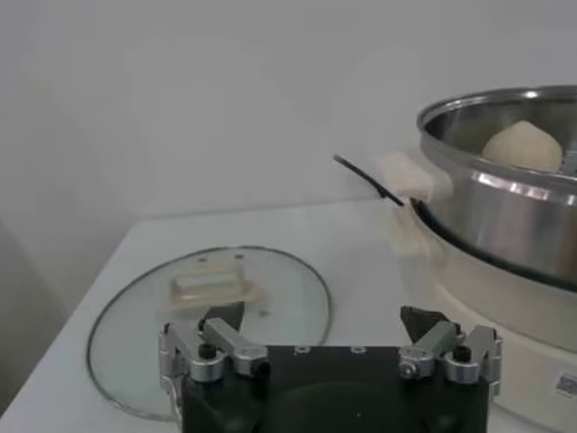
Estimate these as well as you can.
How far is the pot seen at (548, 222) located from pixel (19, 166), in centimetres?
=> I'd say 72.0 centimetres.
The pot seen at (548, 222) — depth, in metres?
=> Approximately 0.228 metres.
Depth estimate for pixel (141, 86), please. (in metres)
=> I'd say 0.581 metres.
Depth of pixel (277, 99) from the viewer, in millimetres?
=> The camera is 591 millimetres from pixel (277, 99).
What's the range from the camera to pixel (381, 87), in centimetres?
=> It's 58.3 centimetres away.
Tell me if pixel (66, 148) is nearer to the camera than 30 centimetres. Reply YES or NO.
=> NO
